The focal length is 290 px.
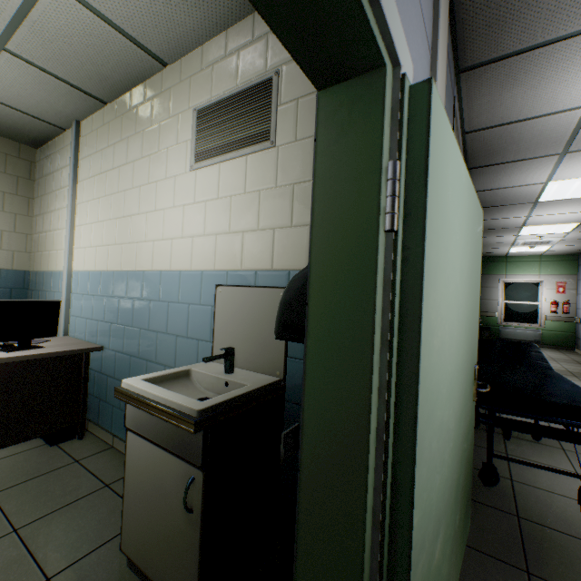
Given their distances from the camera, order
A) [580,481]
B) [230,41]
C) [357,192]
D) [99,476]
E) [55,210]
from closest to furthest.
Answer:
[357,192] < [230,41] < [99,476] < [580,481] < [55,210]

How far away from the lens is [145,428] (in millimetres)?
1391

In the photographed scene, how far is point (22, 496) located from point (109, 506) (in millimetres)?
627

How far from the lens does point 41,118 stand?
326 cm

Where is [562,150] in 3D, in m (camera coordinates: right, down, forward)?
(3.19, -1.65, 3.41)

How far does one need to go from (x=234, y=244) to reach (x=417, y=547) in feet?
5.50

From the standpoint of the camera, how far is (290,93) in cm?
172

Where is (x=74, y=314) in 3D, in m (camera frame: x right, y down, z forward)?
(-2.37, 0.26, 3.20)

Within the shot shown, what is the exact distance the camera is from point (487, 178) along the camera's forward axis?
13.9 ft

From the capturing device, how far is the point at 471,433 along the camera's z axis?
177cm

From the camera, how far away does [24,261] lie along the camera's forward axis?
3.97 meters

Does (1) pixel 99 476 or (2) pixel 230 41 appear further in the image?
(1) pixel 99 476

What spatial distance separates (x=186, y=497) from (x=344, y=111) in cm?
150

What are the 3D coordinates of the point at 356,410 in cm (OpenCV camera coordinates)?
(17, 32, 76)

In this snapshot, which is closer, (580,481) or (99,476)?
(99,476)

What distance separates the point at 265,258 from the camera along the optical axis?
70.1 inches

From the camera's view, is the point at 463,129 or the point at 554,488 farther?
the point at 463,129

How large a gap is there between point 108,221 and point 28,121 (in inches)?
71.2

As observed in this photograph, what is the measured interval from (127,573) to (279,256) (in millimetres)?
1827

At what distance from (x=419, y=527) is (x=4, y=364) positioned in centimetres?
299

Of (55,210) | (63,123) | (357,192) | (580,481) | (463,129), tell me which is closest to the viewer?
(357,192)

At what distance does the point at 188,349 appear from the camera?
214cm

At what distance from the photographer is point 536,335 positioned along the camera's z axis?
33.9 feet
